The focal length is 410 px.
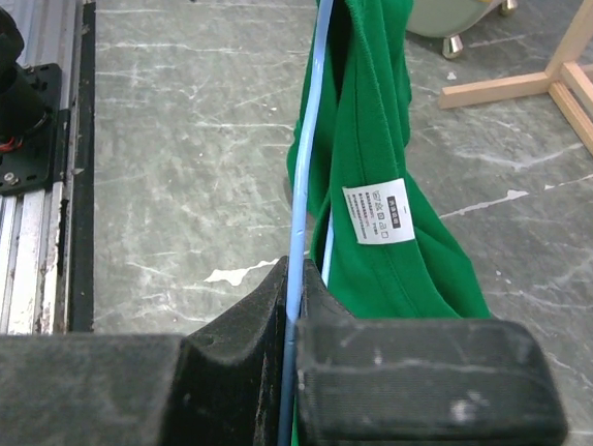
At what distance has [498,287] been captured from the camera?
13.88 inches

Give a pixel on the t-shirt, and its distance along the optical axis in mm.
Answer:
(372, 107), 176 mm

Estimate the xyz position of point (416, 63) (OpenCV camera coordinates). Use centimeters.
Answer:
(15.2, -20.1, 50.3)

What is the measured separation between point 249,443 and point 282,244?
32.9cm

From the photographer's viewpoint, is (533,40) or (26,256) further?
(533,40)

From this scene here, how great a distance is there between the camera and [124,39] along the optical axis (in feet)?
1.87

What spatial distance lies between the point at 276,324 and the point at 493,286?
32.3cm

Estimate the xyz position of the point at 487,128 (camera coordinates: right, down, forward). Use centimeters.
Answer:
(21.3, -10.5, 44.3)

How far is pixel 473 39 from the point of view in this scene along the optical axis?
51.9cm

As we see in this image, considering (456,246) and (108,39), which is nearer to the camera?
(456,246)

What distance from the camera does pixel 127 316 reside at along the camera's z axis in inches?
14.42

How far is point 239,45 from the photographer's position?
0.55 meters

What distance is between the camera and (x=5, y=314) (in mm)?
376

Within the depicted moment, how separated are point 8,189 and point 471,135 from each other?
50.2 cm

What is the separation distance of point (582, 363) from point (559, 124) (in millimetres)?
263

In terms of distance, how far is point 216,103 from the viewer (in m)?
0.49

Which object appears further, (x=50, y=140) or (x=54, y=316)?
(x=50, y=140)

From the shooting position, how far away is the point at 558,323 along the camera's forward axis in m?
0.33
